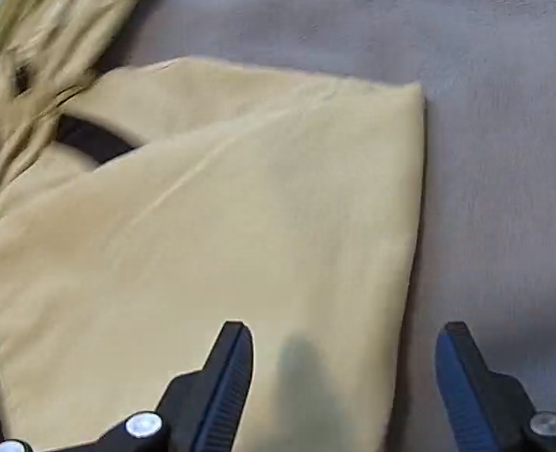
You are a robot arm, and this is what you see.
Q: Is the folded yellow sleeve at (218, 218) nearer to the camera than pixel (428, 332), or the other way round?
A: Should be pixel (428, 332).
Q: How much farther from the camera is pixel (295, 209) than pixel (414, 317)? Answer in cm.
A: by 3.0cm
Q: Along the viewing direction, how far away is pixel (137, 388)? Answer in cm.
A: Depth: 18.7cm.
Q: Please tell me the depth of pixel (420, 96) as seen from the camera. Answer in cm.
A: Looks like 18.8cm.
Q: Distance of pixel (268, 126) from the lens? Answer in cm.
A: Roughly 21.3cm.
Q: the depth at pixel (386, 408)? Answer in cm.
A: Its depth is about 13.9cm.
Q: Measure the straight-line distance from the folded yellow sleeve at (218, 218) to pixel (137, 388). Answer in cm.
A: About 8.1cm.
